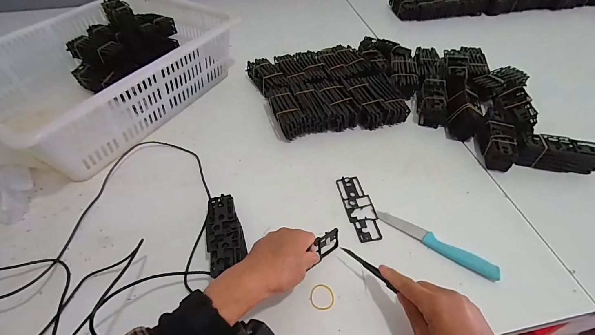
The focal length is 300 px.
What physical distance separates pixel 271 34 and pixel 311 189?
0.667 metres

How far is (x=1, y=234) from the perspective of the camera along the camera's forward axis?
1.536 feet

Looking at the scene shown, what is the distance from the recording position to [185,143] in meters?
0.588

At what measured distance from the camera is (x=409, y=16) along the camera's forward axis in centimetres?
95.1

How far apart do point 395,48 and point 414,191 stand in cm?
42.2

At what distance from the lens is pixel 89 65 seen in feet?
2.280

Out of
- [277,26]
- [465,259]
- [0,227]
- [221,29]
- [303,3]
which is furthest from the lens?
[303,3]

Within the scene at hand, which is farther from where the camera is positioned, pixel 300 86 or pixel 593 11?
pixel 593 11

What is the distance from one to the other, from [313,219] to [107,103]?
38.2 centimetres

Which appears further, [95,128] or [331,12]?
[331,12]

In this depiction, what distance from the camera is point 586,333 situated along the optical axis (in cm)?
101.2

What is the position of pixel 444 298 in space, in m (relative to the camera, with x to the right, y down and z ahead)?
(0.148, 0.132, 0.302)

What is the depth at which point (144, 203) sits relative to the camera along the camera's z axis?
494mm

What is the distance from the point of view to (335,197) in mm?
497

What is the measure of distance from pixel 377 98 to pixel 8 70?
30.23 inches

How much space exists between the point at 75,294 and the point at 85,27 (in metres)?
0.642

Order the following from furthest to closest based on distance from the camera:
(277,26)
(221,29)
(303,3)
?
(303,3), (277,26), (221,29)

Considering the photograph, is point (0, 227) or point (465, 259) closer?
point (465, 259)

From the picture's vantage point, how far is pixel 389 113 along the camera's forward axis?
588 mm

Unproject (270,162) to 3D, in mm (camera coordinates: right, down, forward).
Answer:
(-49, -9, 552)

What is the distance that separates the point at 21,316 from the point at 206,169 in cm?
31.0

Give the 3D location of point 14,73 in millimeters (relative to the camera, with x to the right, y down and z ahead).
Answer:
(-598, -199, 632)

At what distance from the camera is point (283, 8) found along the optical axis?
107.8cm
